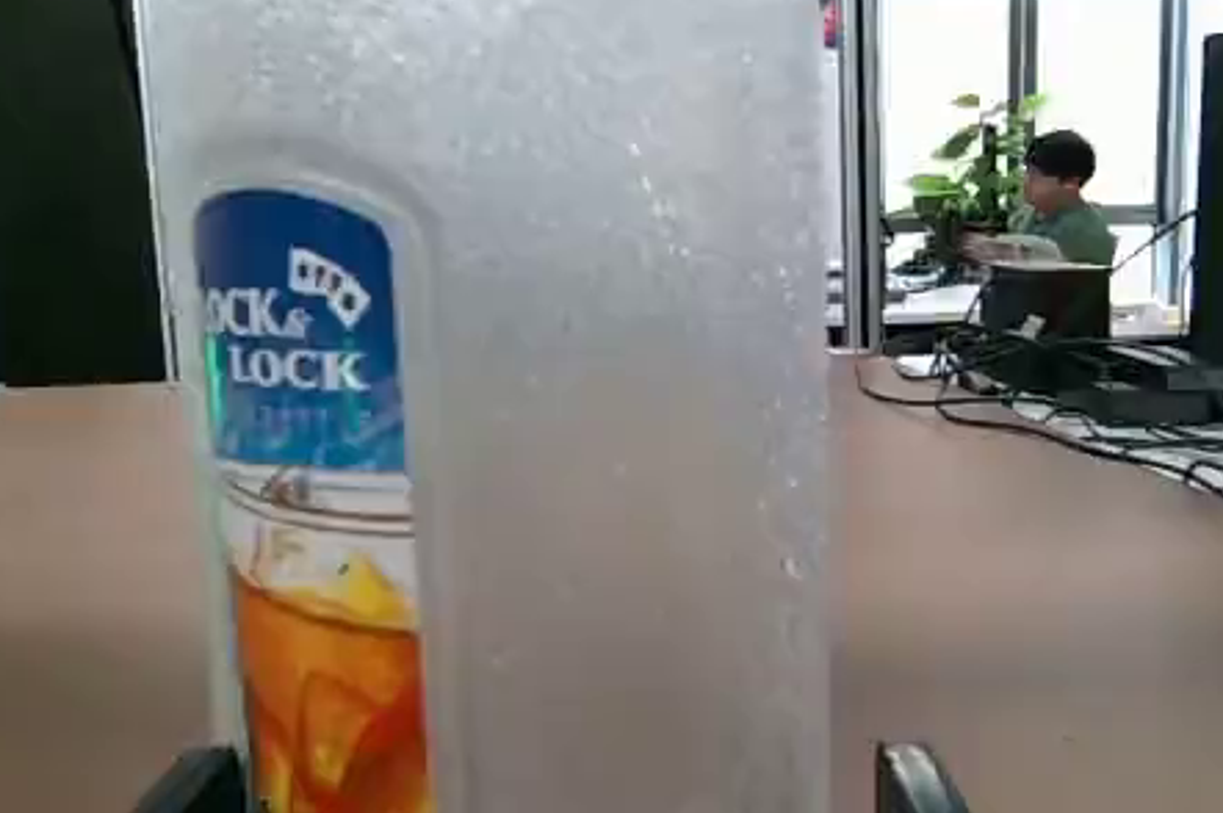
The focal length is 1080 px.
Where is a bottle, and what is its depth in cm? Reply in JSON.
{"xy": [488, 42], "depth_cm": 11.5}
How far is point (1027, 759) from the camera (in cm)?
33.9
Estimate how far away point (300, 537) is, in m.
0.122
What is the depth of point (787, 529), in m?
0.141
